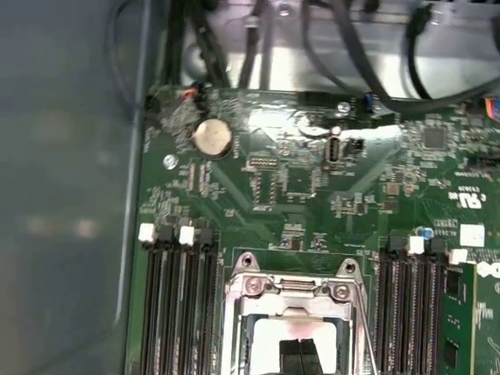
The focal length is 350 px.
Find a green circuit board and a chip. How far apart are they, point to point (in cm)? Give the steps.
Green circuit board: pixel (320, 183), depth ≈ 19.2 cm
Chip: pixel (434, 136), depth ≈ 19.3 cm
Offset in the image plane ≈ 7.0 cm
Depth offset = 19.3 − 19.2 = 0.1 cm
Total distance = √(offset in the image plane² + depth offset²) = √(7.0² + 0.1²) = 7.0 cm
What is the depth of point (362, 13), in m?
0.212
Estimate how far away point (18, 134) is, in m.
0.108
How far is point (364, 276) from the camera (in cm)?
18.8
